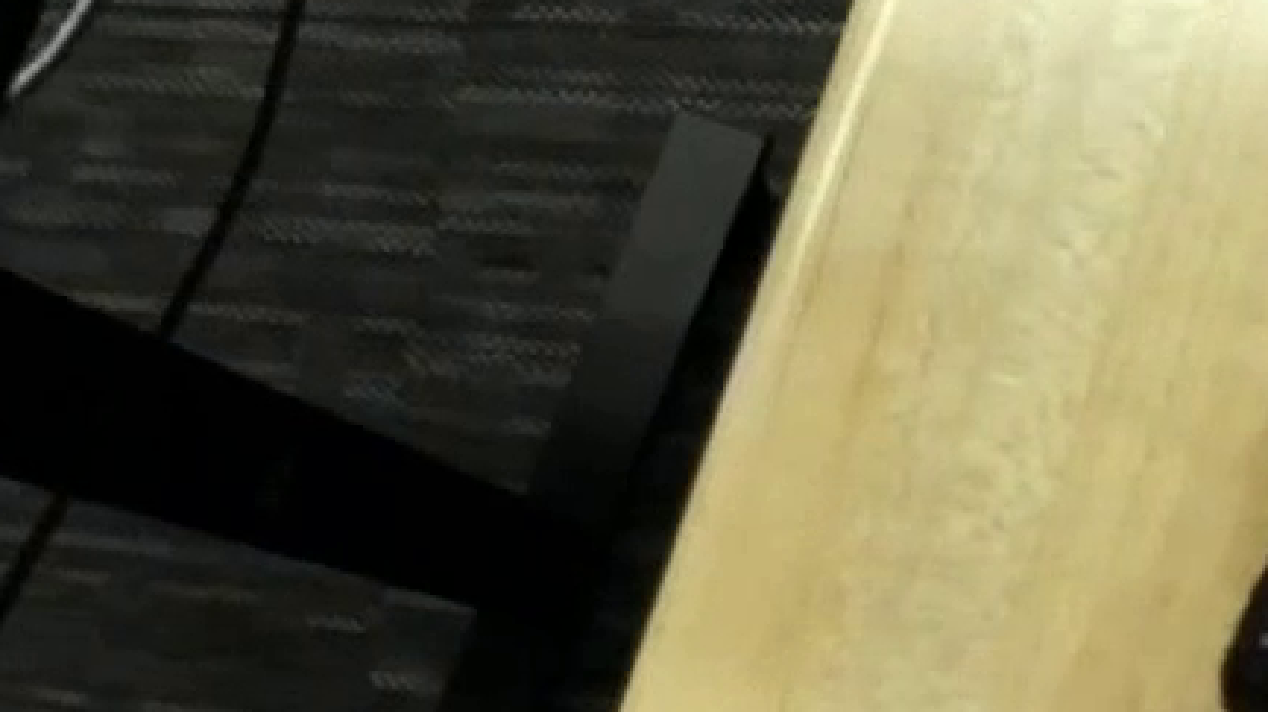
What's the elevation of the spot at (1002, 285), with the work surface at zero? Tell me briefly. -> The spot at (1002, 285) is 0.000 metres above the work surface.
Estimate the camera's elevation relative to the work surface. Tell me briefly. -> The camera is 0.300 metres above the work surface.
